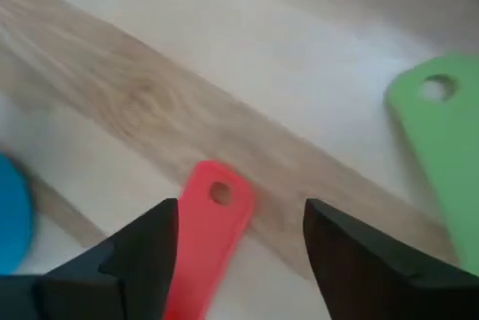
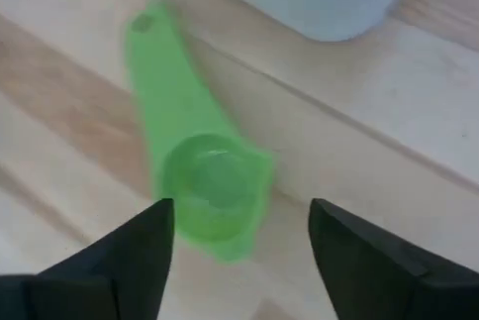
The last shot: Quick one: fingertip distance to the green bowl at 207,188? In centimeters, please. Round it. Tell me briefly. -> Around 5 cm to the green bowl at 207,188.
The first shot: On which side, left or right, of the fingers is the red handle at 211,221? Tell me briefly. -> Left, I think.
